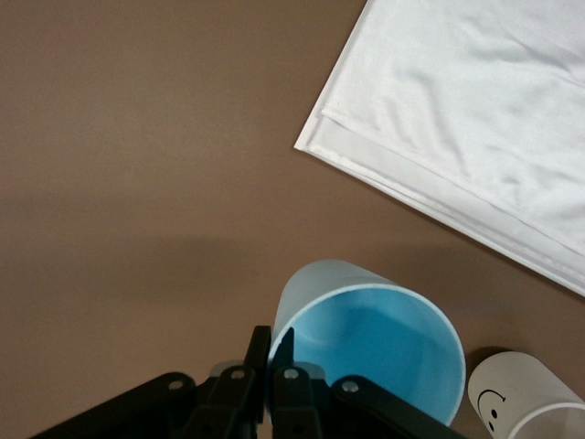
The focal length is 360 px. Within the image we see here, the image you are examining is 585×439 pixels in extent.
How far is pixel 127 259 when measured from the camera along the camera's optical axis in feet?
1.305

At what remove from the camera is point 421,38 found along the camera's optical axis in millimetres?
350

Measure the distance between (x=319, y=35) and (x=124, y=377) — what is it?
0.443m

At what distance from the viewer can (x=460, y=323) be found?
39.4 centimetres

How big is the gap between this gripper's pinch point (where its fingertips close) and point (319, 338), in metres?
0.060

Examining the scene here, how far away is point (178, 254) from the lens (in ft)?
1.295

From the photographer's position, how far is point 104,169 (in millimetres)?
383

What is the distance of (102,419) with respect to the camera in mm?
94

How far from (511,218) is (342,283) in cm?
31.1

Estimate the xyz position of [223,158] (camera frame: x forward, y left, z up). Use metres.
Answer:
(0.377, 0.076, 0.069)

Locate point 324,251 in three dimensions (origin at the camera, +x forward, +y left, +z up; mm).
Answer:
(388, -31, -31)

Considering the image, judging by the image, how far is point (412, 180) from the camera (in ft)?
1.206

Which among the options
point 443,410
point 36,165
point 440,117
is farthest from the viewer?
point 36,165

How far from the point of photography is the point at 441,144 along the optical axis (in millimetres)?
363

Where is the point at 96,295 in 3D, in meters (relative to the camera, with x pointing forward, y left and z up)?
(0.406, 0.229, -0.084)

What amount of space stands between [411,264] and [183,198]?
0.259 meters

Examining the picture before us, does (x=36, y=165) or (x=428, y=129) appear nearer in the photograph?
(x=428, y=129)

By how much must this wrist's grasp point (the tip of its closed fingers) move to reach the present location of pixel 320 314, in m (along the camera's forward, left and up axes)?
(0.055, -0.026, 0.006)

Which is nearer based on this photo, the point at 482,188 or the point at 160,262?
the point at 482,188

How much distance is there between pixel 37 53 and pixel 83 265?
0.754 feet

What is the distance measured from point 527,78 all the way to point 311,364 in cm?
37.2

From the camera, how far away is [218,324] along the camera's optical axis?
1.330 feet

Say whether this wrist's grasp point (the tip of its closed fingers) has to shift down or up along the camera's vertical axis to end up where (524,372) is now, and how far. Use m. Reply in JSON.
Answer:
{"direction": "down", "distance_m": 0.080}

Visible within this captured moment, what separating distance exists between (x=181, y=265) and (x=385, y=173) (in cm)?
24.4

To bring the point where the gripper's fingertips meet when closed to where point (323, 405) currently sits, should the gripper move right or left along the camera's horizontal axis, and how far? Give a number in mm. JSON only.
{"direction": "right", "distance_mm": 19}

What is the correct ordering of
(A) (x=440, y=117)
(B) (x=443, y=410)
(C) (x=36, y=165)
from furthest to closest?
1. (C) (x=36, y=165)
2. (A) (x=440, y=117)
3. (B) (x=443, y=410)
